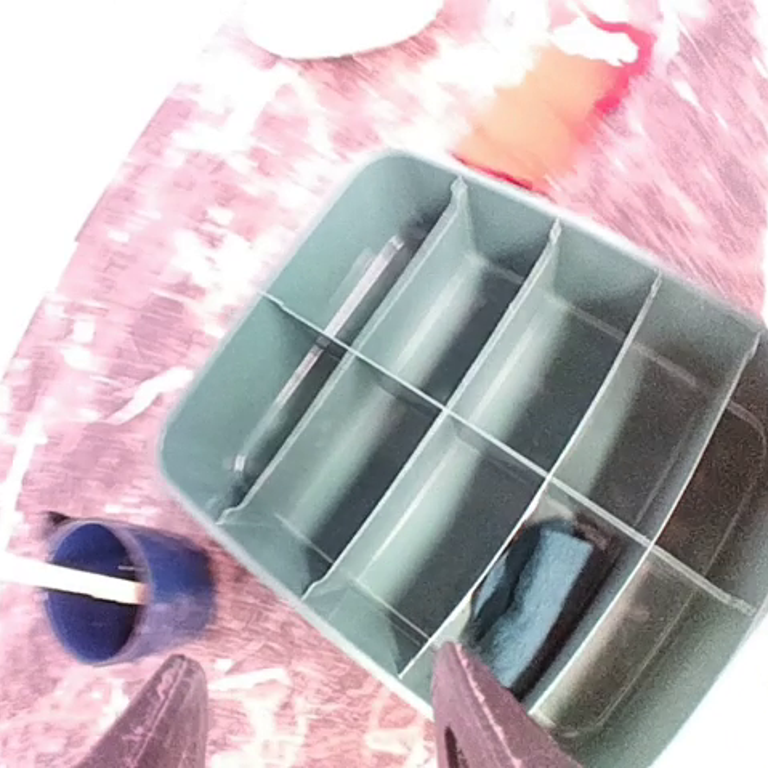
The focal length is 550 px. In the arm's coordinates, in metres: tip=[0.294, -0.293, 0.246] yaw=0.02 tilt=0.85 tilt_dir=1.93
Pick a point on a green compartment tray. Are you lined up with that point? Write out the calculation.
Green compartment tray: pixel (382, 440)
Going straight down, the gripper lands at: (455, 611)
Error right in the image ≈ -0.038 m
Error up in the image ≈ 0.105 m
Image right, in the arm's axes = (cos(yaw), sin(yaw)) = (cos(0.02), sin(0.02)) = (1.000, 0.020)
Image up, in the arm's axes = (-sin(yaw), cos(yaw)) = (-0.020, 1.000)
Move = error right × image right + error up × image up = -0.038 × (1.000, 0.020) + 0.105 × (-0.020, 1.000) = (-0.040, 0.104) m
New position = tip + move = (0.294, -0.293) + (-0.040, 0.104) = (0.254, -0.189) m
Distance to move = √((-0.040)² + 0.104²) = 0.111 m
Lined up (within 0.02 m)? 0.111 ≥ 0.02, so no
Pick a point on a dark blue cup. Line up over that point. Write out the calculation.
Dark blue cup: pixel (98, 630)
Going straight down, the gripper lands at: (455, 611)
Error right in the image ≈ -0.217 m
Error up in the image ≈ -0.017 m
Image right, in the arm's axes = (cos(yaw), sin(yaw)) = (cos(0.02), sin(0.02)) = (1.000, 0.020)
Image up, in the arm's axes = (-sin(yaw), cos(yaw)) = (-0.020, 1.000)
Move = error right × image right + error up × image up = -0.217 × (1.000, 0.020) + (-0.017) × (-0.020, 1.000) = (-0.217, -0.021) m
New position = tip + move = (0.294, -0.293) + (-0.217, -0.021) = (0.077, -0.314) m
Distance to move = √((-0.217)² + (-0.021)²) = 0.218 m
Lined up before the move (within 0.02 m)? 0.218 ≥ 0.02, so no
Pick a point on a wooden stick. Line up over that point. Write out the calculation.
Wooden stick: pixel (16, 568)
Going straight down, the gripper lands at: (455, 611)
Error right in the image ≈ -0.241 m
Error up in the image ≈ 0.020 m
Image right, in the arm's axes = (cos(yaw), sin(yaw)) = (cos(0.02), sin(0.02)) = (1.000, 0.020)
Image up, in the arm's axes = (-sin(yaw), cos(yaw)) = (-0.020, 1.000)
Move = error right × image right + error up × image up = -0.241 × (1.000, 0.020) + 0.020 × (-0.020, 1.000) = (-0.241, 0.015) m
New position = tip + move = (0.294, -0.293) + (-0.241, 0.015) = (0.053, -0.278) m
Distance to move = √((-0.241)² + 0.015²) = 0.241 m
Lined up before the move (within 0.02 m)? 0.241 ≥ 0.02, so no
